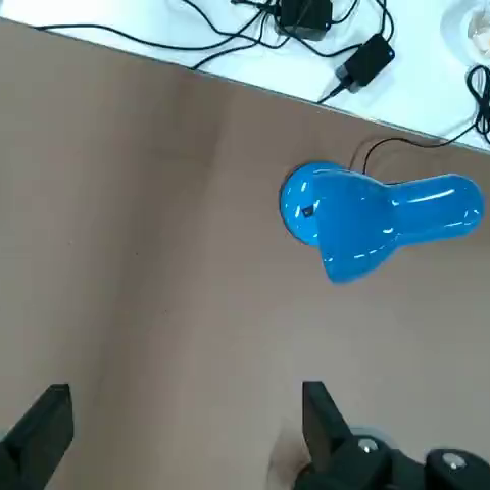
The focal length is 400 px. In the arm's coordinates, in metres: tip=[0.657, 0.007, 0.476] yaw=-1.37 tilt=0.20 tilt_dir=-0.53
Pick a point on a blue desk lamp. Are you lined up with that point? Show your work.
Blue desk lamp: pixel (337, 209)
Going straight down, the gripper lands at: (169, 290)
Gap right in the picture ≈ 0.133 m
Gap up in the picture ≈ 0.090 m
Picture right, in the arm's axes = (cos(yaw), sin(yaw)) = (cos(-1.37), sin(-1.37)) = (0.199, -0.980)
Picture up, in the arm's axes = (-sin(yaw), cos(yaw)) = (0.980, 0.199)
Move = gap right · picture right + gap up · picture up = 0.133 · (0.199, -0.980) + 0.090 · (0.980, 0.199) = (0.115, -0.112) m
New position = tip + move = (0.657, 0.007) + (0.115, -0.112) = (0.772, -0.105) m
Distance to move = √(0.115² + (-0.112)²) = 0.161 m
Lined up (within 0.02 m)? 0.161 ≥ 0.02, so no
